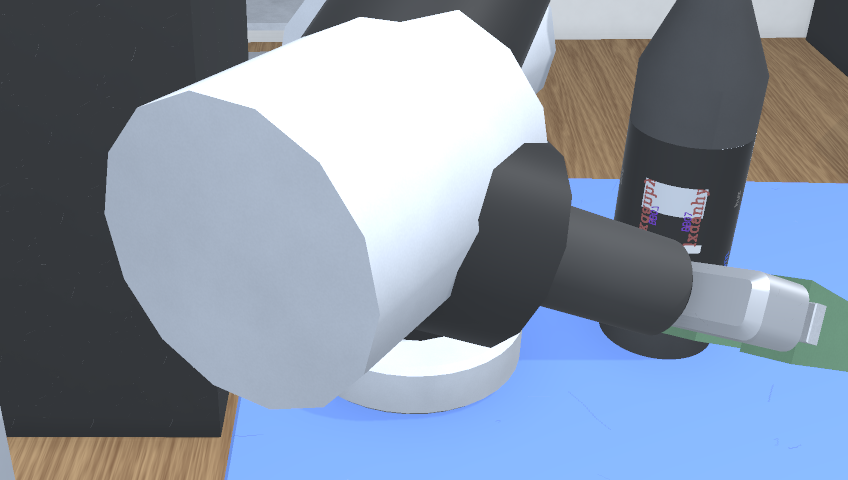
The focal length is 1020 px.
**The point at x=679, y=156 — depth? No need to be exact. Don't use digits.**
sixty centimetres

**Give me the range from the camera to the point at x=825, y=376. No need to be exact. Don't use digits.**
sixty-six centimetres

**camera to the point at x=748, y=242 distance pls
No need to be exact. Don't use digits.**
eighty-one centimetres

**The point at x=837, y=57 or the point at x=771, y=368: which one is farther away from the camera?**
the point at x=837, y=57

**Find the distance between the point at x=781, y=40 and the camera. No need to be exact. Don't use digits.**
three hundred twenty-nine centimetres

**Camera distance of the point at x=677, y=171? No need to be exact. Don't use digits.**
sixty centimetres

